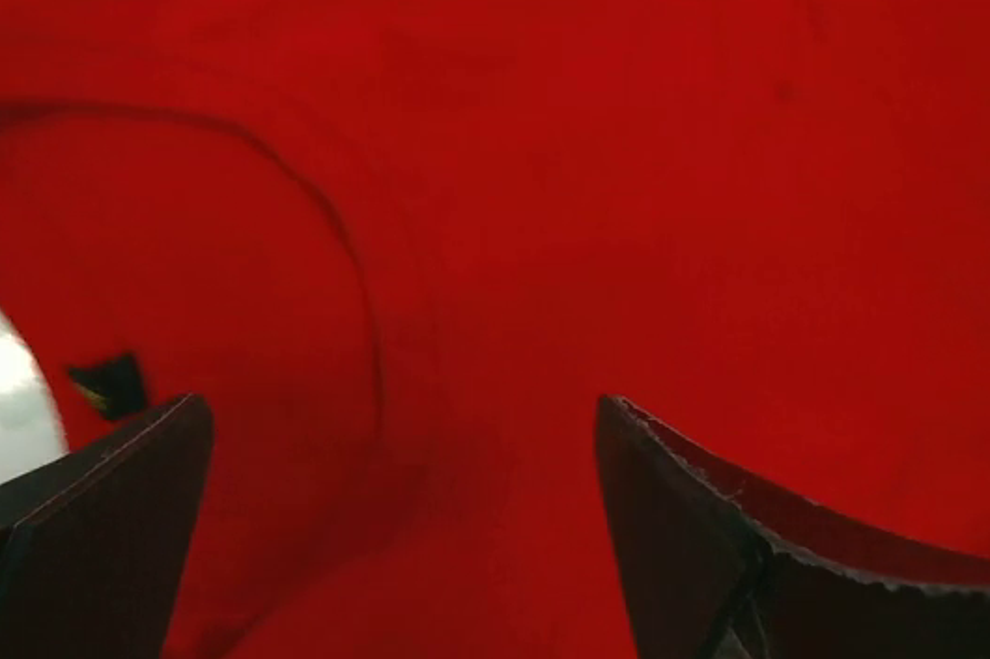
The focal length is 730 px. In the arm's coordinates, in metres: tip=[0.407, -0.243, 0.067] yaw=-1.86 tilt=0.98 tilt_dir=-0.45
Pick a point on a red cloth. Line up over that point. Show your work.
Red cloth: pixel (649, 118)
Spot straight below the gripper: (358, 401)
Offset right in the picture ~ 0.094 m
Offset up in the picture ~ 0.091 m
Picture right, in the arm's axes = (cos(yaw), sin(yaw)) = (cos(-1.86), sin(-1.86)) = (-0.285, -0.958)
Picture up, in the arm's axes = (-sin(yaw), cos(yaw)) = (0.958, -0.285)
Move = offset right * picture right + offset up * picture up = 0.094 * (-0.285, -0.958) + 0.091 * (0.958, -0.285) = (0.060, -0.116) m
Target = tip + move = (0.407, -0.243) + (0.060, -0.116) = (0.467, -0.359) m
Distance to move = sqrt(0.060**2 + (-0.116)**2) = 0.131 m
Already lined up (within 0.02 m)? 0.131 >= 0.02, so no
